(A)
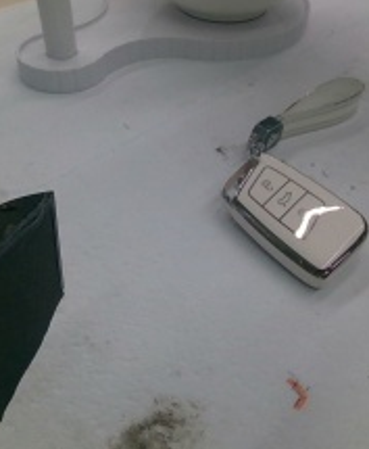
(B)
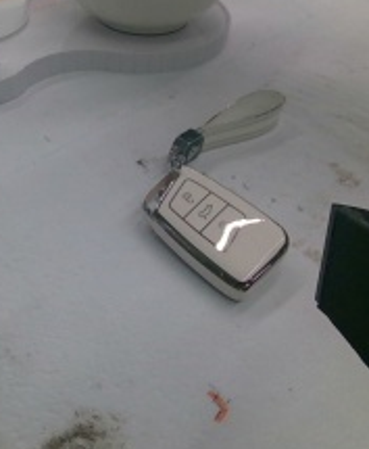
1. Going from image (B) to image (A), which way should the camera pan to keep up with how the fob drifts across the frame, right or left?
right
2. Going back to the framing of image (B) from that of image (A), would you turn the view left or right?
right
